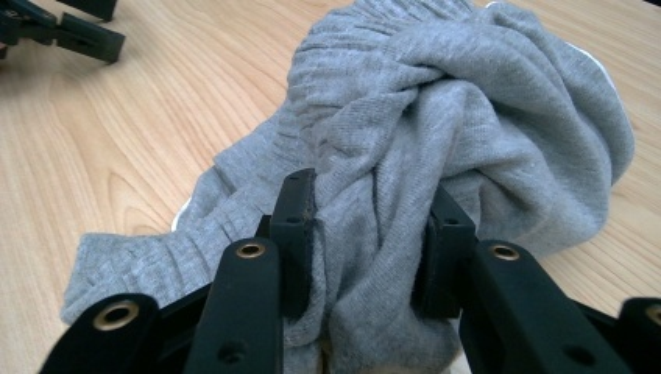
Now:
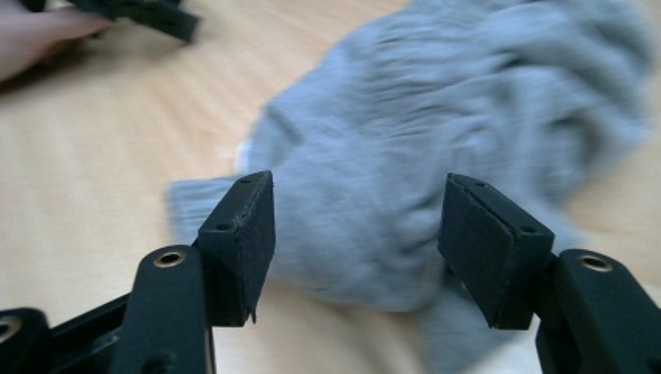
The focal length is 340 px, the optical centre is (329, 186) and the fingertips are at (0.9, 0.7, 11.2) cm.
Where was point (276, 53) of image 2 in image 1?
[202, 79]
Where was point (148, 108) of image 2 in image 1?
[51, 140]
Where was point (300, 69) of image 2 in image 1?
[222, 100]
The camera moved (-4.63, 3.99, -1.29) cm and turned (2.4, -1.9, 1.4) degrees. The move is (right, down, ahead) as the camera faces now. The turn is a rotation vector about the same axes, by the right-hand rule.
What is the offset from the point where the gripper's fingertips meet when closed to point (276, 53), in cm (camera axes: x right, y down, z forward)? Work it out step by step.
Same point in image 1: (202, 79)
Lens distortion: small
Without the rotation = (202, 79) rotated by (-2.4, 1.9, -1.4) degrees = (214, 99)
Parallax in x = 214 − 276 = -62 px
Pixels from centre = 214 − 329 = -115 px
Depth = (focal length × move right − pixels from centre × move ahead) ÷ parallax = (340 × (-4.63) − (-115) × (-1.29)) ÷ (-62) = (-1574.2 − 148.35) ÷ (-62) = -1722.55 ÷ (-62) = 27.8 cm
Right of the camera = (x − centre x) × depth ÷ focal length = (276 − 329) × 27.8 ÷ 340 = -4.3 cm
Down from the camera = (y − centre y) × depth ÷ focal length = (53 − 186) × 27.8 ÷ 340 = -10.9 cm
Offset = (right, down, depth) − fingertips = (-4.3, -10.9, 27.8) − (0.9, 0.7, 11.2) = (-5.2, -11.6, 16.6) cm
Between the fingers? no
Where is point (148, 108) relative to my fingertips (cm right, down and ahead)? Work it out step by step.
Same point in image 1: (51, 140)
Lens distortion: small
Without the rotation = (51, 140) rotated by (-2.4, 1.9, -1.4) degrees = (70, 162)
Parallax in x = 70 − 148 = -78 px
Pixels from centre = 70 − 329 = -259 px
Depth = (focal length × move right − pixels from centre × move ahead) ÷ parallax = (340 × (-4.63) − (-259) × (-1.29)) ÷ (-78) = (-1574.2 − 334.11) ÷ (-78) = -1908.31 ÷ (-78) = 24.5 cm
Right of the camera ≈ -13.2 cm
Down from the camera ≈ -5.7 cm
Offset = (right, down, depth) − fingertips = (-13.2, -5.7, 24.5) − (0.9, 0.7, 11.2) = (-14.1, -6.4, 13.3) cm
Between the fingers? no
